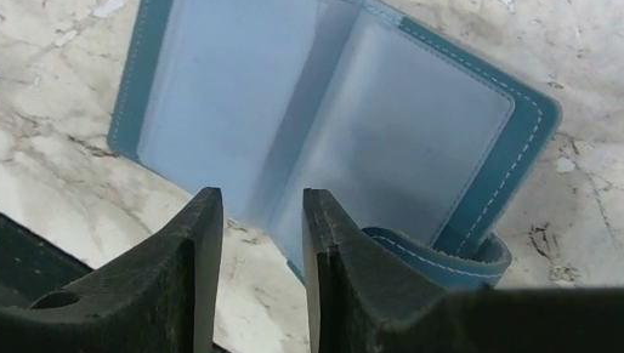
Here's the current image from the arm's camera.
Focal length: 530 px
In this photo, of the surface at <487, 68> and the surface at <250, 348>, the one closer to the camera is the surface at <487, 68>.
The distance from the camera to the surface at <45, 46> exceeds that to the surface at <532, 205> by 1.8 inches.
The photo places the surface at <526, 129> at a depth of 6.7 inches.
The scene depth at the surface at <327, 223> is 4.4 inches.
A string stretched from the surface at <532, 205> to the surface at <327, 223> would measure 4.1 inches.
Measured from the camera, the surface at <239, 209> is 8.5 inches away.
The real-world distance between the surface at <487, 68> and the surface at <526, 129> is approximately 0.9 inches.
Measured in 3D, the distance from the surface at <239, 209> to the surface at <250, 348> is 3.1 inches.
